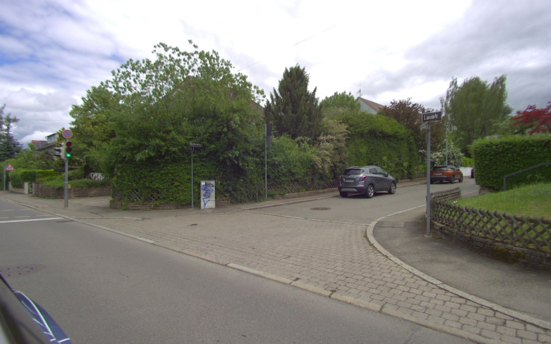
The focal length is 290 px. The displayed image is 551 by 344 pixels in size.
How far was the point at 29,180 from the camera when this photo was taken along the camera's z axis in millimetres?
28243

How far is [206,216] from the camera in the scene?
10766mm

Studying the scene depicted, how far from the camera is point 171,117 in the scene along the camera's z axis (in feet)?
38.5

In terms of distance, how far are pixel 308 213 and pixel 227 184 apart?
13.2 ft

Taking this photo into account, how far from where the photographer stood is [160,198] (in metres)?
12.3

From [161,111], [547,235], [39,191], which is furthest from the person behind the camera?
[39,191]

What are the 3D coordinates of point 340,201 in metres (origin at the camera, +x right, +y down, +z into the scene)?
(3.23, 1.40, 14.42)

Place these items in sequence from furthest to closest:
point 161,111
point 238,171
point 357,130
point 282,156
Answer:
point 357,130
point 282,156
point 238,171
point 161,111

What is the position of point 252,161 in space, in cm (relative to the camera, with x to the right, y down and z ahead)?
(-109, -46, 1358)

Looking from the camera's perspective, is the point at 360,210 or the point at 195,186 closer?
the point at 360,210

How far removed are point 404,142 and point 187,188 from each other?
2012 centimetres

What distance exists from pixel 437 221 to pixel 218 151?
884 centimetres

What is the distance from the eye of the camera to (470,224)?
5476 millimetres

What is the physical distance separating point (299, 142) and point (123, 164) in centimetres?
1013

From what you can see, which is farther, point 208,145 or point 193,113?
point 193,113

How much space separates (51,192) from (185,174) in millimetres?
15570

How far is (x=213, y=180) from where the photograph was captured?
1286cm

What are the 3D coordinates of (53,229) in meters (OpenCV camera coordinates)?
(-6.70, 1.70, 8.69)

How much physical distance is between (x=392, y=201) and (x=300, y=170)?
5078 millimetres

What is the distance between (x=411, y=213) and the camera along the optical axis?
946cm

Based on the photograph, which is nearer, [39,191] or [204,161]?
[204,161]

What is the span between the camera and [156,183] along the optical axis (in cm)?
1212

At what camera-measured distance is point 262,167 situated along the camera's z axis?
14394 millimetres
